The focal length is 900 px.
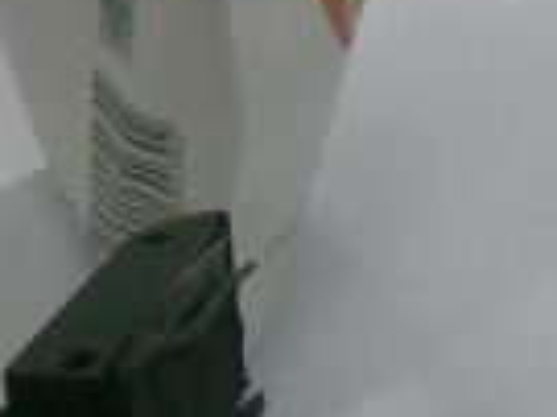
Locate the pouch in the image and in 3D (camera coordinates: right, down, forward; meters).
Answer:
(171, 10), at (-0.014, -0.026, 0.128)

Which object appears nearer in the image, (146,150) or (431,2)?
(146,150)

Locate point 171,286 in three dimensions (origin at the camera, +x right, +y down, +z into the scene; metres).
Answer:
(-0.010, 0.008, 0.090)

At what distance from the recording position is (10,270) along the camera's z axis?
18.2cm

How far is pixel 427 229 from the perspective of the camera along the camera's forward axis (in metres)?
0.19

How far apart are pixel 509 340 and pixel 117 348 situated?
0.365 feet

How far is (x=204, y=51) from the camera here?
0.13 meters

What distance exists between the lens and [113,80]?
147 mm

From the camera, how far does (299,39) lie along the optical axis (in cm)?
14.0

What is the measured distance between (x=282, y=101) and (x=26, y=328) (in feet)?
0.22

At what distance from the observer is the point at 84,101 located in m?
0.16

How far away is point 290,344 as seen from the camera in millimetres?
171

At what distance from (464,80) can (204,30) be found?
0.388 feet

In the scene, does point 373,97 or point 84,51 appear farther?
point 373,97

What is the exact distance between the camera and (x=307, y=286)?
18.1cm

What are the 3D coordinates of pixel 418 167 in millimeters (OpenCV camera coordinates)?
(33, -9, 206)

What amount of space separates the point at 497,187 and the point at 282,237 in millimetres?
66

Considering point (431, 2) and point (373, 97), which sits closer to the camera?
point (373, 97)
